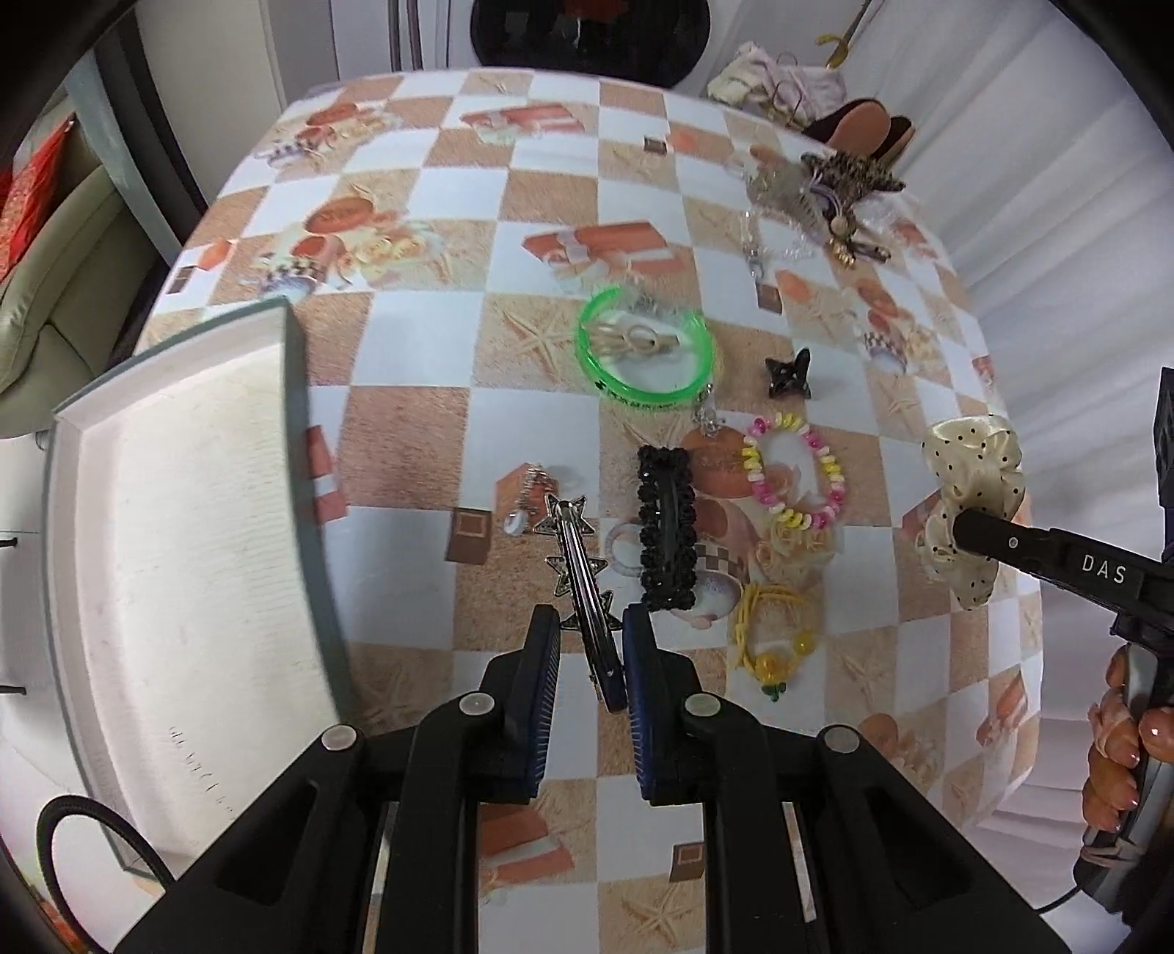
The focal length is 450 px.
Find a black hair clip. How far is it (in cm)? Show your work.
Position in the image: (666, 494)
Edge pixels: (664, 447), (671, 607)
Span in the image = √((671 - 664)² + (607 - 447)²) = 160 px
True span ≈ 7.9 cm
Distance = focal length × true span / span in the image = 450 × 7.9 / 160 = 22.2 cm
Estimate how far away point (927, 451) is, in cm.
18.6
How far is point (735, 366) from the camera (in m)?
0.257
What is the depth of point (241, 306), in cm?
20.5
